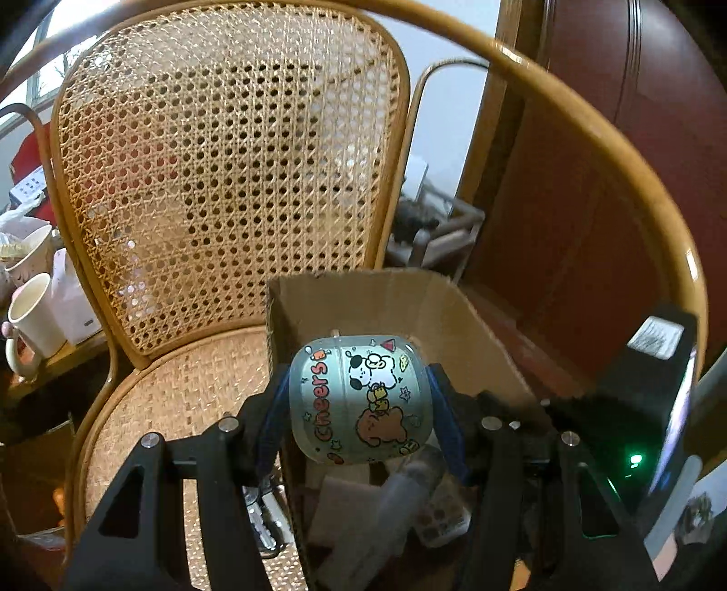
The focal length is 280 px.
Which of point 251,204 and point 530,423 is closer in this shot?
point 530,423

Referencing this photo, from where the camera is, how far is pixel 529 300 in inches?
37.86

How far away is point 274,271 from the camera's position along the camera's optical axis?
30.0 cm

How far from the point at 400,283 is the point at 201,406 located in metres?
0.23

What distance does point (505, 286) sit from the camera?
1.03m

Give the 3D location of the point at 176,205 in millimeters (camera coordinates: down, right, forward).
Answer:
(-88, -174, 215)

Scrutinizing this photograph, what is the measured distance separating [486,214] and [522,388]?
3.139 ft

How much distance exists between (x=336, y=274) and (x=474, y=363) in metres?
0.14

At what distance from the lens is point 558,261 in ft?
2.68

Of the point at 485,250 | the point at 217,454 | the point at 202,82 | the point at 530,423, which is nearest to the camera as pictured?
the point at 217,454

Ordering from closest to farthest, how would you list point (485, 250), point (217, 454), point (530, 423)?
point (217, 454) → point (530, 423) → point (485, 250)

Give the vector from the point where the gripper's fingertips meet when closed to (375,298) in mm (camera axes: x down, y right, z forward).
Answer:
(-34, 16, 138)

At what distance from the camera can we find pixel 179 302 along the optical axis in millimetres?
260

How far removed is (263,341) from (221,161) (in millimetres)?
206

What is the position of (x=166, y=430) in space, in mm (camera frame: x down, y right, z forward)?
(130, -189, 203)

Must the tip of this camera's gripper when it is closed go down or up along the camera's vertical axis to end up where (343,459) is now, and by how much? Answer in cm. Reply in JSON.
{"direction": "down", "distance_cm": 2.6}

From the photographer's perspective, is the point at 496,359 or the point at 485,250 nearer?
the point at 496,359

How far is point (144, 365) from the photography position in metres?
0.25

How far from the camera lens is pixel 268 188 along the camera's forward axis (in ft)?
0.83

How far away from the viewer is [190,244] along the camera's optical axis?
0.24 meters

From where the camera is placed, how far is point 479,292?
1.12 m

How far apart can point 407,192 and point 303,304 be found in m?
0.76

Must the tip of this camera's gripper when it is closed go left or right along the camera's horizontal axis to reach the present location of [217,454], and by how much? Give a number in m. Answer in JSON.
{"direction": "left", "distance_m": 0.038}

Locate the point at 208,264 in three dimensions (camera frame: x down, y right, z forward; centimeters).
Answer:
(-3.5, -15.8, 26.3)

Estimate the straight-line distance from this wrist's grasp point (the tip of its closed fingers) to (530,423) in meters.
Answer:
0.12

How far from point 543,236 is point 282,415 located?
1.04 metres

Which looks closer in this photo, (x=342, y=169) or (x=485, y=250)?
(x=342, y=169)
